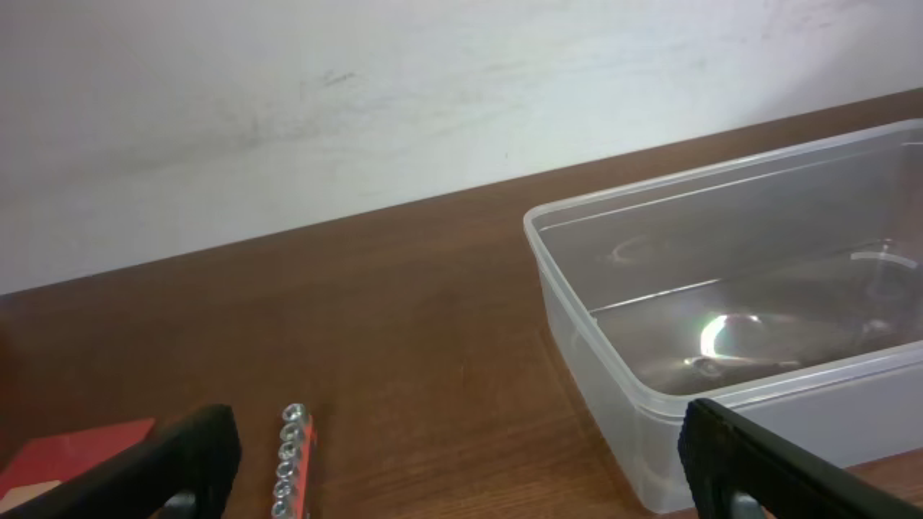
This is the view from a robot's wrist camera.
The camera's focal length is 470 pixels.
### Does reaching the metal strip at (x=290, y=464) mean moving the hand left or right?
left

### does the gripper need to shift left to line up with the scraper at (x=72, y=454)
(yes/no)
Yes.

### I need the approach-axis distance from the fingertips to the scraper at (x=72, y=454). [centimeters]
16.5

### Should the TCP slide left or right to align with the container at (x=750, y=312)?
right

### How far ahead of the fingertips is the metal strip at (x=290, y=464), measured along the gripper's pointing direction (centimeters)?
12.5

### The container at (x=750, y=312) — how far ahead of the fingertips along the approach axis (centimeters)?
22.4

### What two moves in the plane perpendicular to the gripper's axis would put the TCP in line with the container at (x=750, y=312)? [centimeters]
right 21.4, down 11.5

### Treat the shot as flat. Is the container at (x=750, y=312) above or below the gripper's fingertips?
Above.

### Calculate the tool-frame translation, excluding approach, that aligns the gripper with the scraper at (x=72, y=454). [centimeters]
left 27.9, down 19.9

